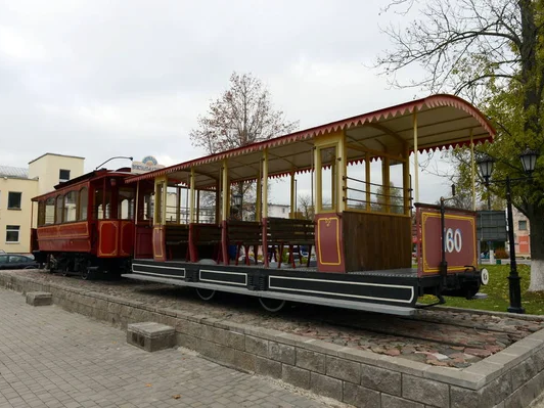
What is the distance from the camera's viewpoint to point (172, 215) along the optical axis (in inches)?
395

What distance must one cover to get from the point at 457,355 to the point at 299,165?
5.53 m

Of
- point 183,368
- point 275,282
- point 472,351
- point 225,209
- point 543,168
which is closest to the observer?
point 472,351

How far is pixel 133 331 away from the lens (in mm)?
6319

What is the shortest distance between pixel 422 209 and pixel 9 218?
34385 mm

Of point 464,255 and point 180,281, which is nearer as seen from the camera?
point 464,255

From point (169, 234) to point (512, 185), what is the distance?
8.44m

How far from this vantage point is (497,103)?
1077 centimetres

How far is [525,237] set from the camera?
4922 centimetres

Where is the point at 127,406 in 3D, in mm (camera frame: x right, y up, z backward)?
(-1390, -1944, -4006)

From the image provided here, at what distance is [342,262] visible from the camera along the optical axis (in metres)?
5.60

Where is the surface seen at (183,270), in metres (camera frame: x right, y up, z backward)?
(-1.77, -1.32, -8.35)

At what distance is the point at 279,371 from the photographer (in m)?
4.61

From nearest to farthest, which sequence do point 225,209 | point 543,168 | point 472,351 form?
1. point 472,351
2. point 225,209
3. point 543,168

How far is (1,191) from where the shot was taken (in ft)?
103

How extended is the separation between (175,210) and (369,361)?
7.21 meters

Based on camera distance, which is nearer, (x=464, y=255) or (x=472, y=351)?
(x=472, y=351)

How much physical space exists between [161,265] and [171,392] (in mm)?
4935

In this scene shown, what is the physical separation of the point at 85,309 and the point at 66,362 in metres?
3.51

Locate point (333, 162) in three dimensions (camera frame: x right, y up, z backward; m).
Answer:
(1.01, 0.69, -6.91)

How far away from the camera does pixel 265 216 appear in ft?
23.2

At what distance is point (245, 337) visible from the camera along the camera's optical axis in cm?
509

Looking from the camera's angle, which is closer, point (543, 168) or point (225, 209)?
point (225, 209)
